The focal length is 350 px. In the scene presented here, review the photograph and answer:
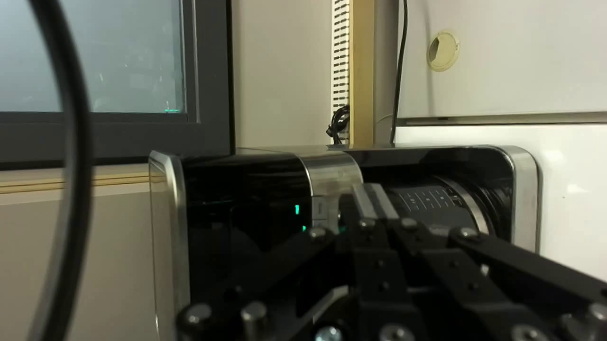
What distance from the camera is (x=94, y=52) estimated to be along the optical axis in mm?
557

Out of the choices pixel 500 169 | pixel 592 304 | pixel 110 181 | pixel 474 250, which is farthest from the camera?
pixel 110 181

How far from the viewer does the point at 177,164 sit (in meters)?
0.218

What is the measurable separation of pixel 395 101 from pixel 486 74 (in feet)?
0.540

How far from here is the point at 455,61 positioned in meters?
0.555

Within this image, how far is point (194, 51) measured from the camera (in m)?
0.616

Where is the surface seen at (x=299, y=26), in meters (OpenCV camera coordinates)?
(-0.009, -0.292, 0.699)

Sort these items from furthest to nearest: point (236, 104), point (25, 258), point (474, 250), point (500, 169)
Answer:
point (236, 104), point (25, 258), point (500, 169), point (474, 250)

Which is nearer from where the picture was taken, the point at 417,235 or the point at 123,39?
the point at 417,235

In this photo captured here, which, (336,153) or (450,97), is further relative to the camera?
(450,97)

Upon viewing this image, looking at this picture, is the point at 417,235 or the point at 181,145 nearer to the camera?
the point at 417,235

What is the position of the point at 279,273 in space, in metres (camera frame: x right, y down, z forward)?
(-0.007, 0.029, 0.098)

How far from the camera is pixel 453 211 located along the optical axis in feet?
1.078

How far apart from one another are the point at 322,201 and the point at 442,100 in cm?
43.3

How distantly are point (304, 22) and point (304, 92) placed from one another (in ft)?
0.456

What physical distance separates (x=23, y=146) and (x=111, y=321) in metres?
0.279

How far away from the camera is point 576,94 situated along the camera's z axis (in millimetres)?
410

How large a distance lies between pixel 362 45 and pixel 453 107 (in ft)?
0.638

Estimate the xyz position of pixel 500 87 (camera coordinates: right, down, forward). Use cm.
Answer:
(27.7, -11.9, 49.3)

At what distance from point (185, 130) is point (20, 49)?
251mm

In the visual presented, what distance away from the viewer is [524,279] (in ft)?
0.346

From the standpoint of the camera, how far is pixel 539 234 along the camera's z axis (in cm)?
35.1

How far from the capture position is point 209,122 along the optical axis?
0.633 meters
